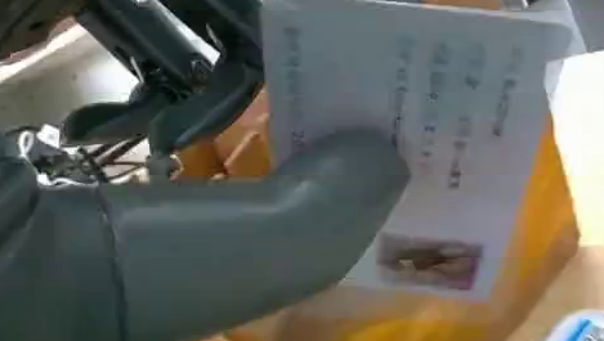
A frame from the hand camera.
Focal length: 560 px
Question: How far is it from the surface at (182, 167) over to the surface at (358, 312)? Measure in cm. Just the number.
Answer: 20.7

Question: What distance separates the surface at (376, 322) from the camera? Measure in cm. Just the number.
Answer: 16.9

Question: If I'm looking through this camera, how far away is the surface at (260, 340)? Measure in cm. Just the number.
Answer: 15.7

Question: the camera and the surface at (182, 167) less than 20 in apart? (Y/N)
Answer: Y.

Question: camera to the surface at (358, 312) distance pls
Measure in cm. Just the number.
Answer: 16.6

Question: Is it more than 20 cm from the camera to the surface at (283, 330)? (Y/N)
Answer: N.

